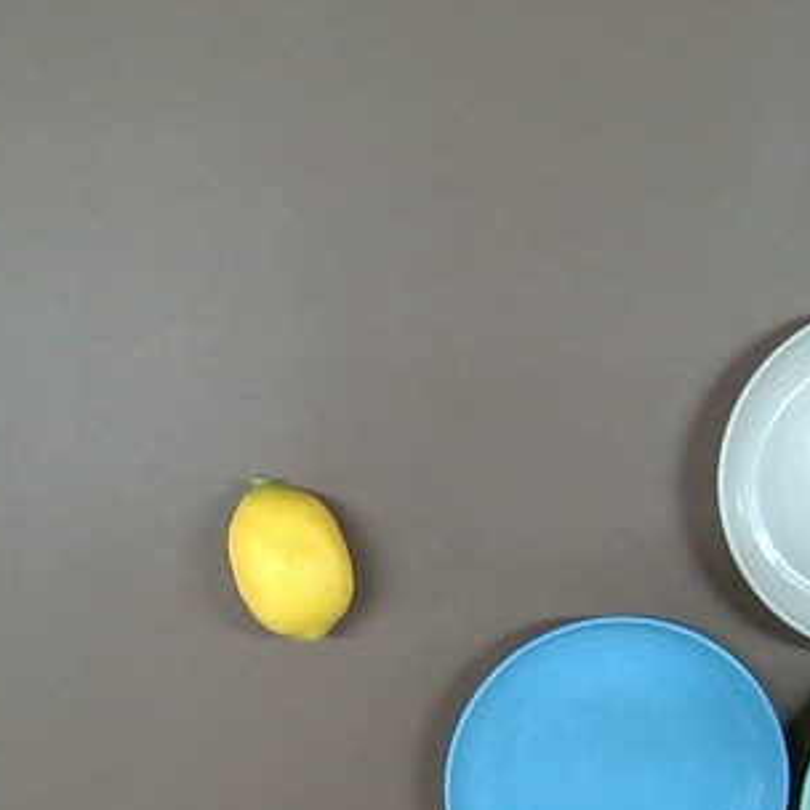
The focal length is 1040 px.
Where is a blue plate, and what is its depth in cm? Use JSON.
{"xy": [616, 760], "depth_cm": 60.9}
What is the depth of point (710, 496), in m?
0.600
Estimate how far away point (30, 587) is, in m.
0.603
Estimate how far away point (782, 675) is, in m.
0.610
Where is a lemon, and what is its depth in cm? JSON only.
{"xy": [291, 563], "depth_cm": 54.4}
